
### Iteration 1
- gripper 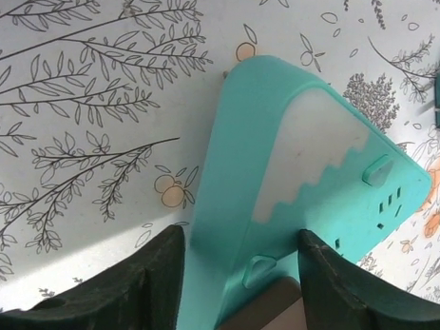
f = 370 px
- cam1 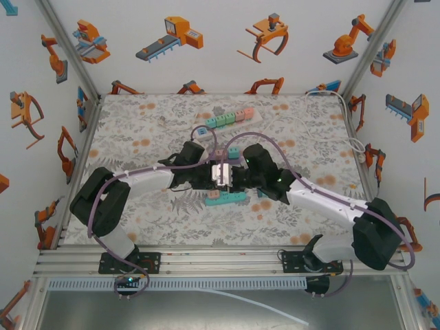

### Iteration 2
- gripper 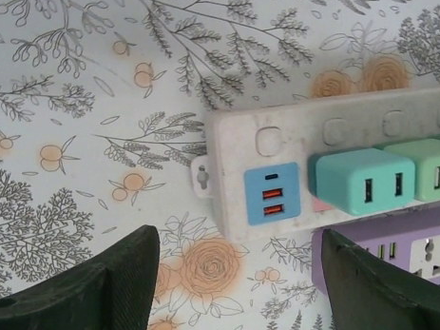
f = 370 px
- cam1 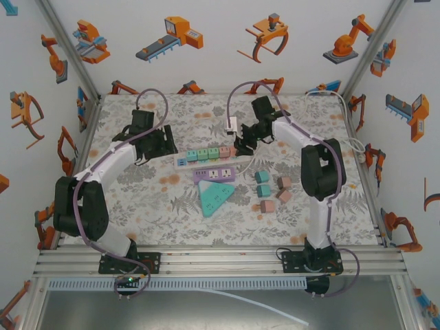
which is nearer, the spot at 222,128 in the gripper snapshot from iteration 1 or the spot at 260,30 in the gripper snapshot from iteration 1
the spot at 222,128 in the gripper snapshot from iteration 1
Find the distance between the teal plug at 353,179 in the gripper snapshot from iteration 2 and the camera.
178 millimeters
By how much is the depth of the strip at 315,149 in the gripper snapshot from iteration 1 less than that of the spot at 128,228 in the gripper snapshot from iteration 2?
107 millimeters
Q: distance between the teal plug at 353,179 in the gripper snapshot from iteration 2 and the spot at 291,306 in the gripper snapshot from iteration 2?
139 millimeters
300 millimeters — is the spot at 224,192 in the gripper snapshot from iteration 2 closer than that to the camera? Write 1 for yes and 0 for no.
1
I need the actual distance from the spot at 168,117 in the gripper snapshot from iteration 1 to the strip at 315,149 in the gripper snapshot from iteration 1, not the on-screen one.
59 millimeters
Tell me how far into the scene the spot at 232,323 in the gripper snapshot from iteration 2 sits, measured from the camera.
263 millimeters
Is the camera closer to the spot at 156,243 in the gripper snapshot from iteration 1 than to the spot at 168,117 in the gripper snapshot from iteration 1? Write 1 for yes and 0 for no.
1
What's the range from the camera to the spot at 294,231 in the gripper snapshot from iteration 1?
139 millimeters
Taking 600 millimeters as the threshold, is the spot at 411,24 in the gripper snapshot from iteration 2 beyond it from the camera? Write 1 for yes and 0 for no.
0
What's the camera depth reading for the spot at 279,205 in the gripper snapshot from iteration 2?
223 millimeters
